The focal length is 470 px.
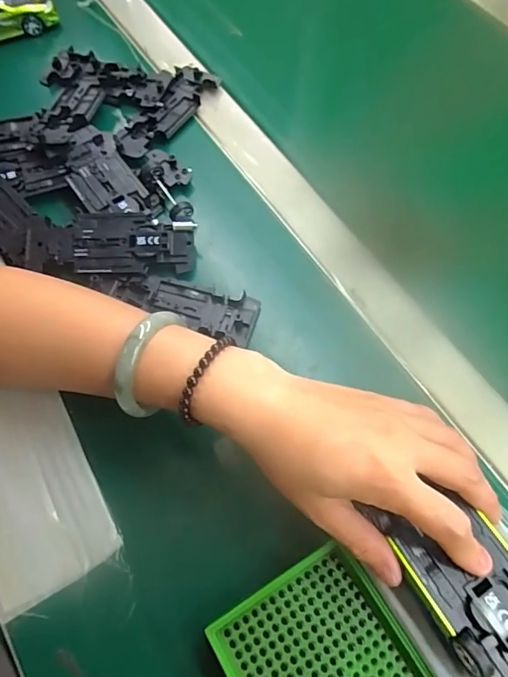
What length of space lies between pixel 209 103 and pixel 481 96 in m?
0.38

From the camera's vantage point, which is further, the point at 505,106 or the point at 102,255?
the point at 505,106

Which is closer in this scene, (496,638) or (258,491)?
(496,638)

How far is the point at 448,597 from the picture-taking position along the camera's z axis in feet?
0.76

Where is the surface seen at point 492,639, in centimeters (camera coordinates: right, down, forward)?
(11.7, 14.8, 22.6)

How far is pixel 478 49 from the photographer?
1.866ft

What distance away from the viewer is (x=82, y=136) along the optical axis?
0.40m

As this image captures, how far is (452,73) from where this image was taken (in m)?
0.62

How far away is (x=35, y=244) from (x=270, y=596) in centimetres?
29.3

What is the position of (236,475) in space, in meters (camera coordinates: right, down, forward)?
(-0.011, 0.097, 0.330)

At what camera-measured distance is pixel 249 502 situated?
0.33 meters

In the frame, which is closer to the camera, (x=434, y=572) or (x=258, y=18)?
(x=434, y=572)

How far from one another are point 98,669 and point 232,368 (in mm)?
187

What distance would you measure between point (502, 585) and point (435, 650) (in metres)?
0.05

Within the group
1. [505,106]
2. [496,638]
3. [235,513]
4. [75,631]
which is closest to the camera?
[496,638]

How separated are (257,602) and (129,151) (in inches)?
14.15

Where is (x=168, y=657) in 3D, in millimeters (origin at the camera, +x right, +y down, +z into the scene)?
(-48, 184, 268)

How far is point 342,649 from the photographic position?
0.26m

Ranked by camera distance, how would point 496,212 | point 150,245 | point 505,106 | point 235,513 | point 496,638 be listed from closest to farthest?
1. point 496,638
2. point 235,513
3. point 150,245
4. point 505,106
5. point 496,212

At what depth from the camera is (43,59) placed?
1.557ft

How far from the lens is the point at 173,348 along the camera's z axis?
26.5cm

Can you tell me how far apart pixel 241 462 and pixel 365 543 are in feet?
0.36

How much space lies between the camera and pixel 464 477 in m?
0.24
